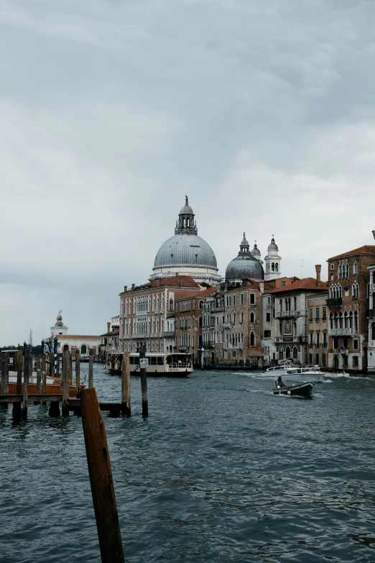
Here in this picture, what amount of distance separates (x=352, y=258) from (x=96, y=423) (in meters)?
59.7

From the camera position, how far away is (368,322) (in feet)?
210

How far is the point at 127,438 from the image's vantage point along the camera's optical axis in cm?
1983

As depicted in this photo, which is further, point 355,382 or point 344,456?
point 355,382

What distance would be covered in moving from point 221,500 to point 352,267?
178ft

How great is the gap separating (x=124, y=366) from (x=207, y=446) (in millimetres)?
6753

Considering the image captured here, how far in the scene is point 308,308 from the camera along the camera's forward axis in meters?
74.0

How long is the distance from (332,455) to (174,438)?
472 cm

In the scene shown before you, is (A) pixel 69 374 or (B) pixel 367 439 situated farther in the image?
(A) pixel 69 374

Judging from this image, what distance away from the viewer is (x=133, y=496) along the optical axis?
509 inches

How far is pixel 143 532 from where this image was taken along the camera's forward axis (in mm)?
10805

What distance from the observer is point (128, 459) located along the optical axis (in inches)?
654

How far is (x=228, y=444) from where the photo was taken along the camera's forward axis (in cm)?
1888

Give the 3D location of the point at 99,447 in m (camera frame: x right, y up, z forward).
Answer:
(-0.81, -1.53, 7.12)

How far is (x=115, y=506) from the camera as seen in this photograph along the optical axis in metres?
7.16

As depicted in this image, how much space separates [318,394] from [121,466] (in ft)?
78.1

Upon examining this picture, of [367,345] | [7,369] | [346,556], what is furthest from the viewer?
[367,345]

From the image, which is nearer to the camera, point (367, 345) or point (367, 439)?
point (367, 439)

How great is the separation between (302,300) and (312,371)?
2391cm

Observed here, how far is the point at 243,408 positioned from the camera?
2955 cm

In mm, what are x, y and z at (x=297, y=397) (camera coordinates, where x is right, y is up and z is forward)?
(5063, -5378, 35625)

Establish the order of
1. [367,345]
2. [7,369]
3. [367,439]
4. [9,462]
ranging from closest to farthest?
[9,462] < [367,439] < [7,369] < [367,345]

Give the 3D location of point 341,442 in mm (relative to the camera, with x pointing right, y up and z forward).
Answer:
(3810, -3979, 19062)
